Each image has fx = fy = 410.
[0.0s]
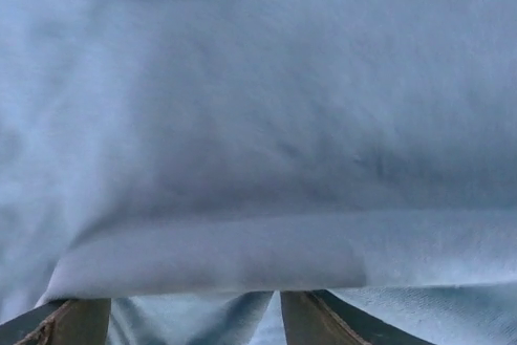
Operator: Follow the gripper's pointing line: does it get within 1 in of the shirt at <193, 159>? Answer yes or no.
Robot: No.
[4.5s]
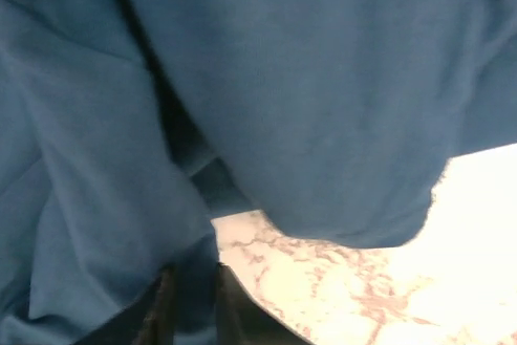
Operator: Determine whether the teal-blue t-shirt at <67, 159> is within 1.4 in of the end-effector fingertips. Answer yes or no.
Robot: No.
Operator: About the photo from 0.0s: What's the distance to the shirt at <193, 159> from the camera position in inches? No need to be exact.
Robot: 5 in.
